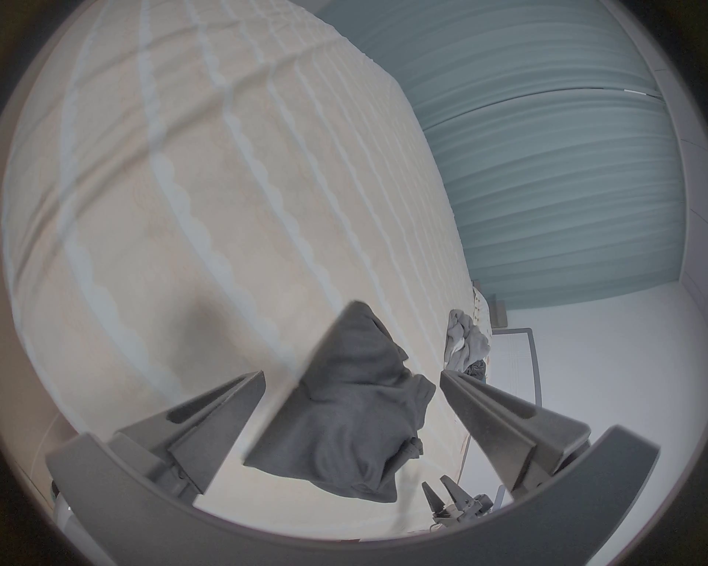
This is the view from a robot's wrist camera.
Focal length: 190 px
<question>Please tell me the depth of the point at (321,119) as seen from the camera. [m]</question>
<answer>0.220 m</answer>
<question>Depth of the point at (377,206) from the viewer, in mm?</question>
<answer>301 mm</answer>
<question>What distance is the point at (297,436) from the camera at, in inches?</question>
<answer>4.7 in</answer>
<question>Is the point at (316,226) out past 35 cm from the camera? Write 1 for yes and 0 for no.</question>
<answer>0</answer>
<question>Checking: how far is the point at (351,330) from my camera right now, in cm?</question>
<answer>19.0 cm</answer>
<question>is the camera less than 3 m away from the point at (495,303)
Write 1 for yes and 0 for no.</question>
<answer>1</answer>
